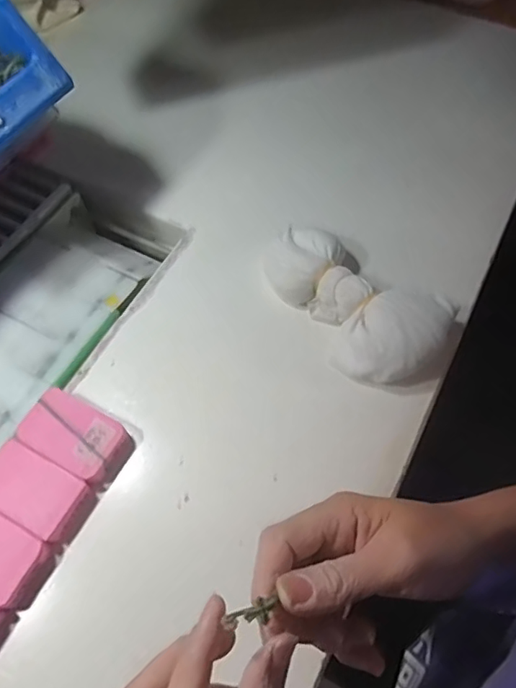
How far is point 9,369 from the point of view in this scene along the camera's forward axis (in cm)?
42.9

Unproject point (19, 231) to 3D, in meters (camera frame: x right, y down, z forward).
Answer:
(-0.224, -0.106, 0.507)

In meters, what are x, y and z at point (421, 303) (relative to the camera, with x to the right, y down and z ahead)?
(0.124, -0.030, 0.409)

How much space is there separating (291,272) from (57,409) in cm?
21.2

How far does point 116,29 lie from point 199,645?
69.6 cm

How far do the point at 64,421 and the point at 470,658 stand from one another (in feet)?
1.022

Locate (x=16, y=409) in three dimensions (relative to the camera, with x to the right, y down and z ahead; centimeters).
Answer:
(-18.5, 5.1, 41.4)

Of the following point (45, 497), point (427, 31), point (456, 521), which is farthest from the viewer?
point (427, 31)

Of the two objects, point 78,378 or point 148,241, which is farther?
point 148,241

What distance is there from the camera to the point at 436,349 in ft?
1.320

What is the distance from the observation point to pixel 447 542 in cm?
25.7

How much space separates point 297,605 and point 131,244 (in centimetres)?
38.5

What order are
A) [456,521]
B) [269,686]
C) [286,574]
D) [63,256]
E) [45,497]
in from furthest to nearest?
[63,256]
[45,497]
[456,521]
[286,574]
[269,686]

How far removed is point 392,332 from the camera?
40.0 centimetres

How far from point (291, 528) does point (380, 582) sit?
4.5cm

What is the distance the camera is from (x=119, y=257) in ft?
1.633

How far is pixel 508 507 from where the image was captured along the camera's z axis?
29.4cm

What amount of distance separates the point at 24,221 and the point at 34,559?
0.312m

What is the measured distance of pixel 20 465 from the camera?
38.1 cm

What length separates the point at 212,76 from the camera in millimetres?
613

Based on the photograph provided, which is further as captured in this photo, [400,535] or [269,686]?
[400,535]

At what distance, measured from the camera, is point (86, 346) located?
44.3 cm

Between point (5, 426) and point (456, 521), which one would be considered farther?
point (5, 426)
